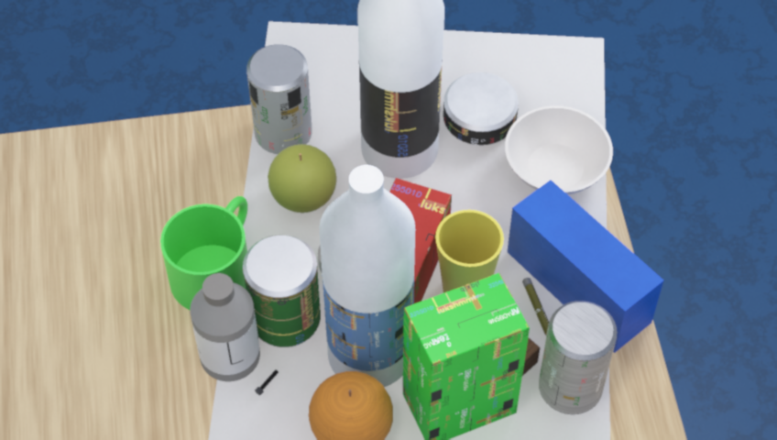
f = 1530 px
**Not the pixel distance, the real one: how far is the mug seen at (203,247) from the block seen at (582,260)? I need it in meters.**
0.41 m

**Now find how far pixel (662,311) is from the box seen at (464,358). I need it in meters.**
1.31 m

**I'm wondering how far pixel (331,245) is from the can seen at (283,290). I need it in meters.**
0.14 m

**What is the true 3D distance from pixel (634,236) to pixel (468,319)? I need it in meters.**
1.37 m

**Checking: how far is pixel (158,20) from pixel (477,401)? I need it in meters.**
1.72 m

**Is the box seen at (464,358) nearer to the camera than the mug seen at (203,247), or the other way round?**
the box

